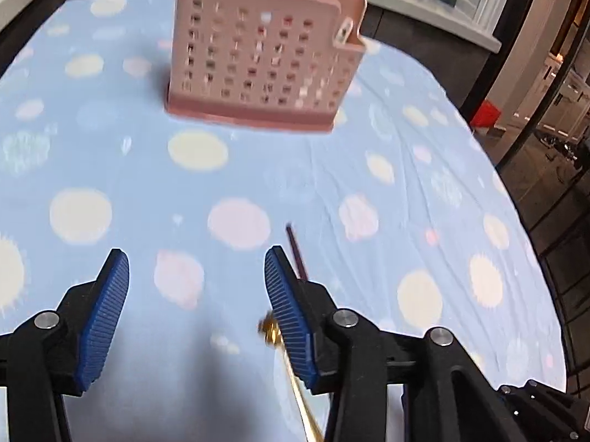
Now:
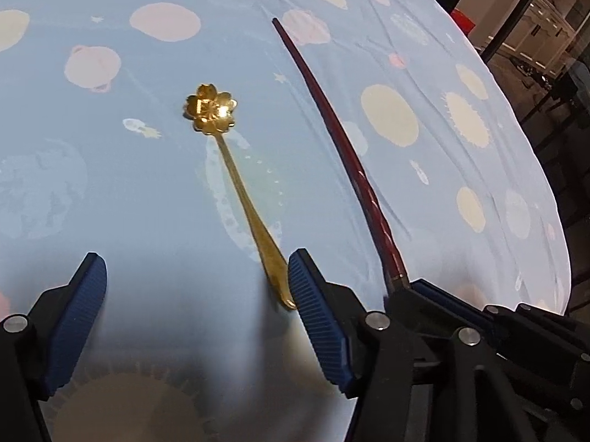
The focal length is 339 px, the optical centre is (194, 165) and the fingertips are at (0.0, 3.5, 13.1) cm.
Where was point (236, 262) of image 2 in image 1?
[289, 441]
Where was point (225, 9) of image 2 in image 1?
[290, 203]
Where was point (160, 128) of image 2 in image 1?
[240, 343]
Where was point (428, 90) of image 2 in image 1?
[454, 261]
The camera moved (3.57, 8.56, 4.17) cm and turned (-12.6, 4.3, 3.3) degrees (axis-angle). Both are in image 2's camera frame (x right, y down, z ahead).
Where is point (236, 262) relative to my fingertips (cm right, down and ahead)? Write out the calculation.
Match in image 1: (289, 441)
Lens distortion: too large to triangulate
Depth by eye ≈ 14.1 cm
Right of the camera ≈ 1.8 cm
Down from the camera ≈ 4.2 cm
Offset = (right, down, depth) - fingertips = (1.8, 4.2, 14.1) - (0.0, 3.5, 13.1) = (1.8, 0.7, 1.0) cm
Between the fingers? maybe
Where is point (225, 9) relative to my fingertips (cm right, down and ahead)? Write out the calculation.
Match in image 1: (290, 203)
Lens distortion: too large to triangulate
Depth by eye ≈ 23.7 cm
Right of the camera ≈ 2.3 cm
Down from the camera ≈ -11.9 cm
Offset = (right, down, depth) - fingertips = (2.3, -11.9, 23.7) - (0.0, 3.5, 13.1) = (2.3, -15.4, 10.6) cm
Between the fingers? no
